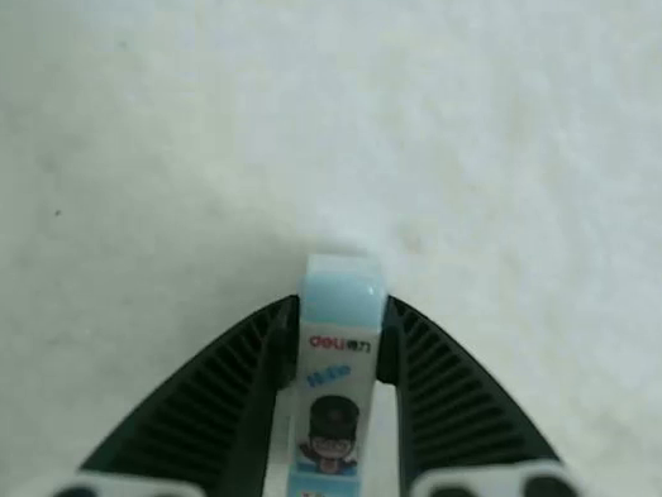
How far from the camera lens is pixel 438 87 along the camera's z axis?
0.131 meters

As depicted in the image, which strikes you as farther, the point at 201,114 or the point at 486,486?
the point at 201,114

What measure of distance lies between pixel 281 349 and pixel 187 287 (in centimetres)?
4.2

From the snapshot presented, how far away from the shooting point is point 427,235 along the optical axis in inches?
5.63

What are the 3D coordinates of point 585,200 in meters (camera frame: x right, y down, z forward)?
(0.061, -0.012, 0.136)

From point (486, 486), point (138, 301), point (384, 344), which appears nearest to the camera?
point (486, 486)

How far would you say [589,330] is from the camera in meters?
0.145

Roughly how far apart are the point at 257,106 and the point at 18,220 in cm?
7.3

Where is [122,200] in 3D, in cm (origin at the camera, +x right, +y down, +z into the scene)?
(-5.3, -1.2, 14.7)

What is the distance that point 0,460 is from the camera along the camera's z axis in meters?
0.177

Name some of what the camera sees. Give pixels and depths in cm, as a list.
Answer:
- small light-blue eraser (337, 373): 12.7 cm

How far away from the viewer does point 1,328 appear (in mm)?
166

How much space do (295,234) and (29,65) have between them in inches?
3.01

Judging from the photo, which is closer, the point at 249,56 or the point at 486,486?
the point at 486,486

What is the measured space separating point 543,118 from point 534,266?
3.6 centimetres

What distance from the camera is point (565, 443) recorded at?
15.3 cm

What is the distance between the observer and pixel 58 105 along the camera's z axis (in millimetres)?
143

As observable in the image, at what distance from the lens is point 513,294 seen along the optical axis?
0.471 feet
